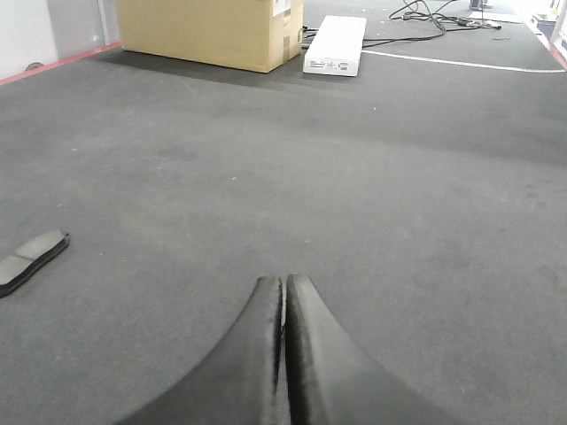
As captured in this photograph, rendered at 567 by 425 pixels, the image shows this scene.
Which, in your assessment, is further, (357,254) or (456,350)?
(357,254)

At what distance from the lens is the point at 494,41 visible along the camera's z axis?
153.9 centimetres

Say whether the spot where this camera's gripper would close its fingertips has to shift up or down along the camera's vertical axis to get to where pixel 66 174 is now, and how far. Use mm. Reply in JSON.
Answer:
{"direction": "up", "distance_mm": 64}

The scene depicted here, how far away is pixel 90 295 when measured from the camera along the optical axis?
1.462 feet

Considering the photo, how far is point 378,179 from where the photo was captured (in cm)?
67.7

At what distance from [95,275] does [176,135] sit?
368 millimetres

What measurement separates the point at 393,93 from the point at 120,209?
2.313 ft

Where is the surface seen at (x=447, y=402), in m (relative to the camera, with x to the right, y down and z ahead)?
(0.133, 0.166, 0.358)

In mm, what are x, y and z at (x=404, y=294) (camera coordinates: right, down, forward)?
(127, 102, 463)

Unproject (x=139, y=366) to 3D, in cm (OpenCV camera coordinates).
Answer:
(-12.3, 14.4, 37.8)

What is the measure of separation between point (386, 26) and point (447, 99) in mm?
864

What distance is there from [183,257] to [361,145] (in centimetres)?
40.9

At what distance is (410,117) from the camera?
0.906 meters

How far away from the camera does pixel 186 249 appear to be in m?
0.513

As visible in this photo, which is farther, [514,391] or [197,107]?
[197,107]

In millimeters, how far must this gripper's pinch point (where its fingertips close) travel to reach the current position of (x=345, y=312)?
335

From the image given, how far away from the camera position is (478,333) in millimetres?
416

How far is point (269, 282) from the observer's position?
0.111 metres

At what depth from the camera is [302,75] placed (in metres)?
1.113

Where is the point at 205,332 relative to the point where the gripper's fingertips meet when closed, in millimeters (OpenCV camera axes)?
(-72, 96, 291)

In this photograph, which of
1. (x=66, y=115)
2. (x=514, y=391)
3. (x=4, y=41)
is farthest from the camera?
(x=4, y=41)

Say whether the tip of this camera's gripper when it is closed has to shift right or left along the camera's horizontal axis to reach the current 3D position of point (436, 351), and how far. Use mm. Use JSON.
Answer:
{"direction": "right", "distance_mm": 139}

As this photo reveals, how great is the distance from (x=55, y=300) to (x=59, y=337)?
51mm

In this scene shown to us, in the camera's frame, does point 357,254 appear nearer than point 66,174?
Yes

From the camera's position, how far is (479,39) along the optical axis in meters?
1.559

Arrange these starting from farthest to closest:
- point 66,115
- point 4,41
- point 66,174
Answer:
point 4,41 > point 66,115 > point 66,174

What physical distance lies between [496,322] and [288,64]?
942 millimetres
